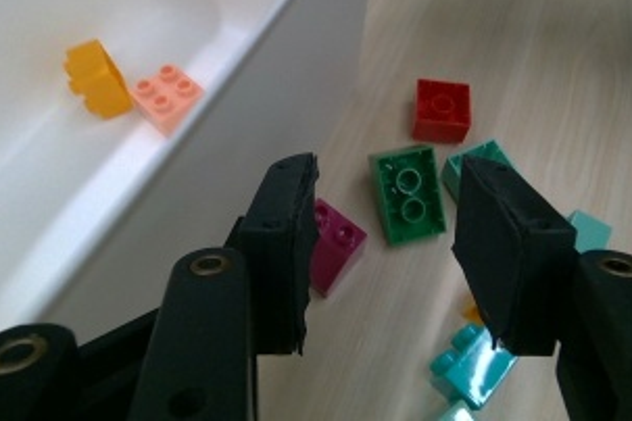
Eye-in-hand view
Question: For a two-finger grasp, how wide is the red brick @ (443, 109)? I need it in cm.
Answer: 3 cm

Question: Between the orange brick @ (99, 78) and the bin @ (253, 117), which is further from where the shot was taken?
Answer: the orange brick

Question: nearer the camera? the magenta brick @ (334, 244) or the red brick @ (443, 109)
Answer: the magenta brick

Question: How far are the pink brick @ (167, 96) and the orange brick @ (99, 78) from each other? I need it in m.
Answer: 0.04 m

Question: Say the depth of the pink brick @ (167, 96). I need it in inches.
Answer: 10 in

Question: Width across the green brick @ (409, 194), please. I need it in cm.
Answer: 4 cm

